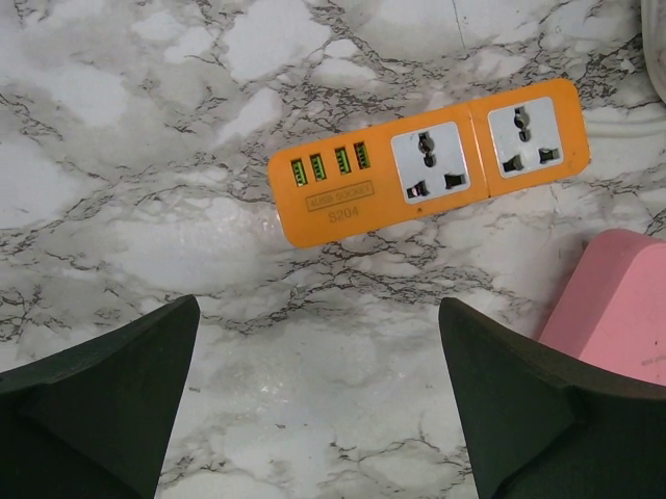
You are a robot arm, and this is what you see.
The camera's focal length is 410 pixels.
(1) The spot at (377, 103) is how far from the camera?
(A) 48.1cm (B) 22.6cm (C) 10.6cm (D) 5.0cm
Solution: B
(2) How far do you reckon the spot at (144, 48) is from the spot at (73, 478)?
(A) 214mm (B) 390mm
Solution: A
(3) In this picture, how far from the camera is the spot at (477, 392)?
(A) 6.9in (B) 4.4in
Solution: B
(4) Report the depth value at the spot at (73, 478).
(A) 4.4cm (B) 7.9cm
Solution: B
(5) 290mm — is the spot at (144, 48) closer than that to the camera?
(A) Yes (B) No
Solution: A
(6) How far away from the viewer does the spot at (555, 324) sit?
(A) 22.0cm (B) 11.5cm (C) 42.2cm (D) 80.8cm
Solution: A
